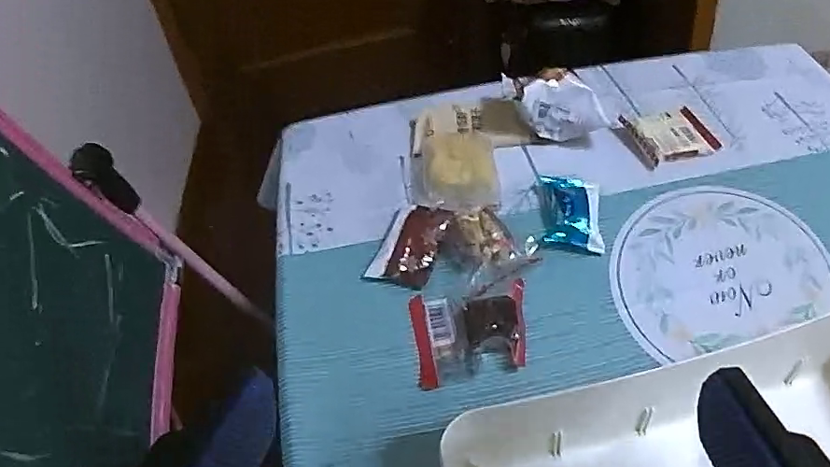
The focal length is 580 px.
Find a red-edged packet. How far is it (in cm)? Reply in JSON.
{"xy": [455, 333], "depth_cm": 41.7}
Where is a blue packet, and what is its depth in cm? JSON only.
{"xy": [569, 203], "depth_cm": 47.1}
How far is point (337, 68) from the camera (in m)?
1.650
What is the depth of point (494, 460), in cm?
33.5
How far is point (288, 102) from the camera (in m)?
1.686
